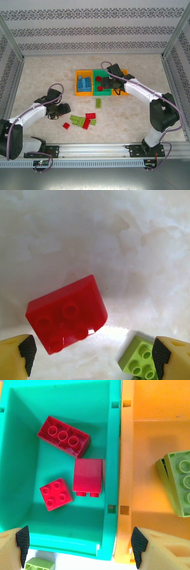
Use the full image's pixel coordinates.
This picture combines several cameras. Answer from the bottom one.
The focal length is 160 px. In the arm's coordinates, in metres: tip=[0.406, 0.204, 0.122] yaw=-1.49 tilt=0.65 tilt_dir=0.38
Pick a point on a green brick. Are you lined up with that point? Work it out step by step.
Green brick: at (185, 483)
Going straight down, the gripper lands at: (97, 518)
Gap right in the picture ~ 0.090 m
Gap up in the picture ~ 0.038 m
Picture right, in the arm's axes = (cos(yaw), sin(yaw)) = (cos(-1.49), sin(-1.49)) = (0.081, -0.997)
Picture up, in the arm's axes = (-sin(yaw), cos(yaw)) = (0.997, 0.081)
Move = gap right * picture right + gap up * picture up = 0.090 * (0.081, -0.997) + 0.038 * (0.997, 0.081) = (0.045, -0.087) m
Target = tip + move = (0.406, 0.204) + (0.045, -0.087) = (0.451, 0.117) m
Length of the move = sqrt(0.045**2 + (-0.087)**2) = 0.098 m
Lined up (within 0.02 m)? 0.098 >= 0.02, so no
